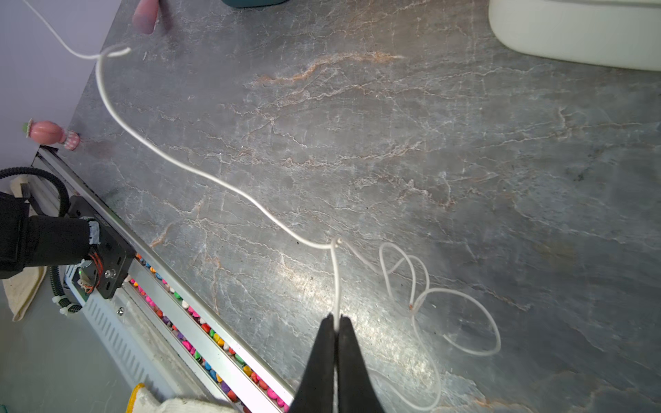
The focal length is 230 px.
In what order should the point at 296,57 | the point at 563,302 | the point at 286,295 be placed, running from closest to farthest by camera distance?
the point at 563,302 < the point at 286,295 < the point at 296,57

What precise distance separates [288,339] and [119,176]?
0.363m

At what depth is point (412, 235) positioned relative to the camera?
0.188 m

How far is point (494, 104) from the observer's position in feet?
0.595

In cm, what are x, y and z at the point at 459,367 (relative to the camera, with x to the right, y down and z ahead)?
(8.8, 11.2, 16.3)

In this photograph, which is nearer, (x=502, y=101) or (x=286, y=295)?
(x=502, y=101)

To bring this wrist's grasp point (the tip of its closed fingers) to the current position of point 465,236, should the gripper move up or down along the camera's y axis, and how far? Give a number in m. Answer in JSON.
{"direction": "up", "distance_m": 0.024}

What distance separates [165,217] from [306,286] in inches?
8.84

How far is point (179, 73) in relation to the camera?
345 millimetres

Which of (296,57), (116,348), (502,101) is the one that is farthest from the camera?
(116,348)

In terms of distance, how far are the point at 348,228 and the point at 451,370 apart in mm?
122

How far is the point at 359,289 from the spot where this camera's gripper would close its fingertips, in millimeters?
108

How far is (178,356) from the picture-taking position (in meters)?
0.262

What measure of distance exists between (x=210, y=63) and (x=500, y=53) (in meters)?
0.340

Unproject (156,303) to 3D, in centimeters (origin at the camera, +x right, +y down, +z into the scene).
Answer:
(-22.4, 12.2, 29.0)

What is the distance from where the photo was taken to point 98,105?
427mm

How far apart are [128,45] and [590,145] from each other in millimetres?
647

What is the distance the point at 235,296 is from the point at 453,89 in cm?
27.8

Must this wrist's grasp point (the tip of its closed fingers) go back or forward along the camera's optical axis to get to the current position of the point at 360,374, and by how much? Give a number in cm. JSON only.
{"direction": "back", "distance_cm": 3.0}

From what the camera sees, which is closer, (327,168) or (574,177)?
(574,177)

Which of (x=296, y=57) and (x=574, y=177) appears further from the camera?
(x=296, y=57)

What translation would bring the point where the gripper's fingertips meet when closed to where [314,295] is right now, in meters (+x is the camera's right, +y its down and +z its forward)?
(-0.017, 0.033, 0.117)

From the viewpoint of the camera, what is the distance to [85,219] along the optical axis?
346 mm

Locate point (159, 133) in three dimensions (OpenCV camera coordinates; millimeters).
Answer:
(-257, -91, 340)

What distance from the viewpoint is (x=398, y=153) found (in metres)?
0.203

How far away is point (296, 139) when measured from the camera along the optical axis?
0.807 ft

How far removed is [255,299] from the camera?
0.234 metres
